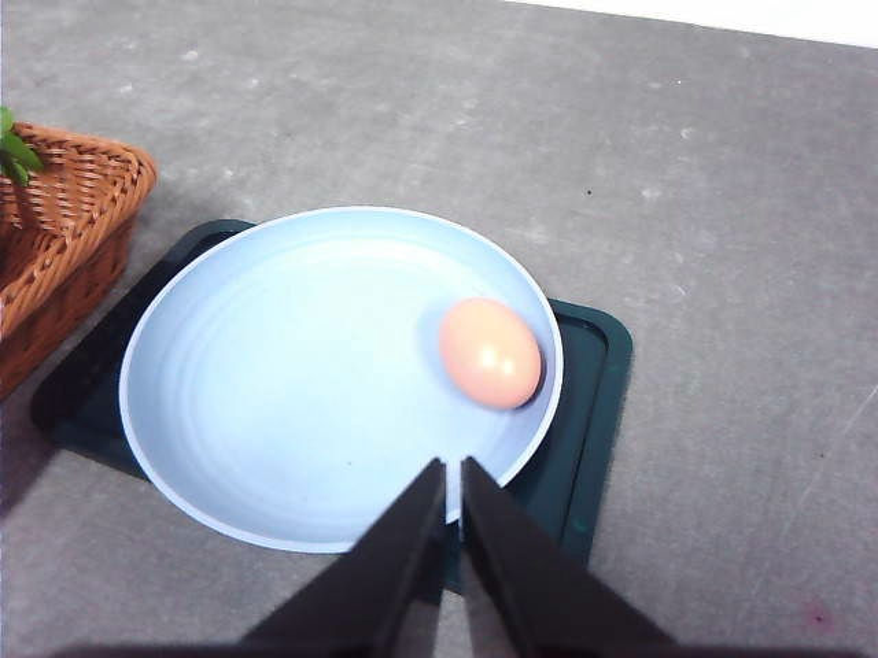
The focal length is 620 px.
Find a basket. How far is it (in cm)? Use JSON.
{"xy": [52, 263], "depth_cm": 28.0}
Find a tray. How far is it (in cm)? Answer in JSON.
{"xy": [74, 407], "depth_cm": 29.6}
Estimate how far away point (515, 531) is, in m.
0.091
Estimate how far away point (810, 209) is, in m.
0.402
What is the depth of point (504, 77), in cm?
51.5
